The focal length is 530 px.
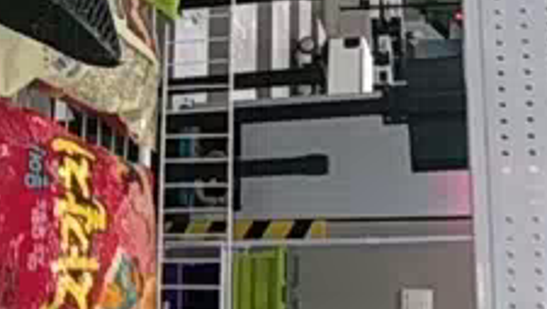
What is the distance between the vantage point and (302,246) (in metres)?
2.22

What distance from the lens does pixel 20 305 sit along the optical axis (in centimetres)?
33.0

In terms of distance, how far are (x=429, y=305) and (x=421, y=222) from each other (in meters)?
0.34

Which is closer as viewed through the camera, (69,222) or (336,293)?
(69,222)

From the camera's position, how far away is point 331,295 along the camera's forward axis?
215.7cm

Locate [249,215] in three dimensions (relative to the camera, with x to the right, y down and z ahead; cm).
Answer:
(-10.0, 26.9, 232.5)

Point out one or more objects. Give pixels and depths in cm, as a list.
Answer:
- red bag (25,229): 33.6 cm

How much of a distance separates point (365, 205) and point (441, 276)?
1.383ft

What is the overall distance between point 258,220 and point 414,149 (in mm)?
968

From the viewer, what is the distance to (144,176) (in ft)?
1.61

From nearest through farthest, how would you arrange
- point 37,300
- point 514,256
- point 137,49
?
point 37,300, point 514,256, point 137,49

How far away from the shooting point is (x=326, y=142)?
227.8 centimetres

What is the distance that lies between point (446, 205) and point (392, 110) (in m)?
0.81

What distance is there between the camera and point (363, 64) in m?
5.05

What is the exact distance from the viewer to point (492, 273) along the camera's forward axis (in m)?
0.47

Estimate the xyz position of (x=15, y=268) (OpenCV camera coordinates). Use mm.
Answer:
(-153, 69, 327)

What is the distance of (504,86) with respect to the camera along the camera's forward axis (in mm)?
502

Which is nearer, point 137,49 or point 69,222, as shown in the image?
point 69,222
